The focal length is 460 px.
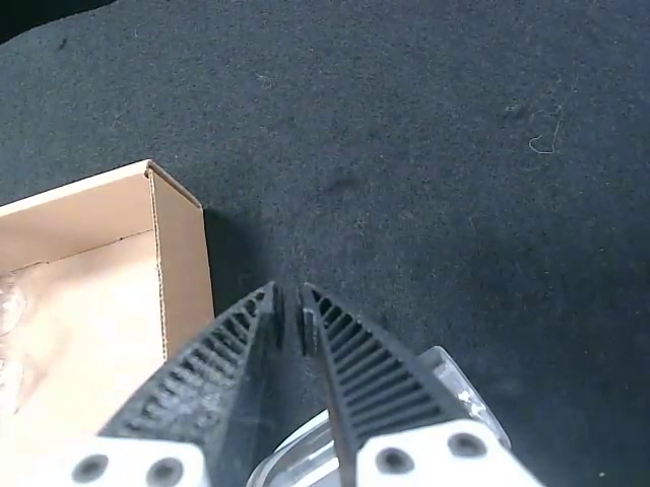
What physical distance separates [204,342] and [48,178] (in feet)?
0.864

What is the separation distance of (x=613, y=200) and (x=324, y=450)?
0.170 metres

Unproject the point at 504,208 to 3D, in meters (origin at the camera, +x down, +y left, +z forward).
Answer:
(-0.015, -0.089, 0.222)

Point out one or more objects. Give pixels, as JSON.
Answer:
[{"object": "box wall", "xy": [178, 259]}]

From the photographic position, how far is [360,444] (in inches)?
3.15

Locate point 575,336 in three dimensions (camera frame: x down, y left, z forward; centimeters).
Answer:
(4.1, -10.8, 19.5)

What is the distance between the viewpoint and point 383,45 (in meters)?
0.270

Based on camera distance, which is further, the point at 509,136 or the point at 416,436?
the point at 509,136

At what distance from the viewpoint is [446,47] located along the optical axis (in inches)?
10.22

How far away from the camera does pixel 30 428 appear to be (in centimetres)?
24.0

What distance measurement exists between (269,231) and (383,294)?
7.2 centimetres

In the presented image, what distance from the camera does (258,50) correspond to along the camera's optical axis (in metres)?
0.294

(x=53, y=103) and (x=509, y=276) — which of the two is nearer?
(x=509, y=276)

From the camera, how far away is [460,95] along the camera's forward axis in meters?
0.247

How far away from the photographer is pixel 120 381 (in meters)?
0.234

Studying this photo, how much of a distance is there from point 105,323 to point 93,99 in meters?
0.165

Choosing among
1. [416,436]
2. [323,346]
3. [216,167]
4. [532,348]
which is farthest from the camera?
[216,167]

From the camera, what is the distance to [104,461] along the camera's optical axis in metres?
0.075
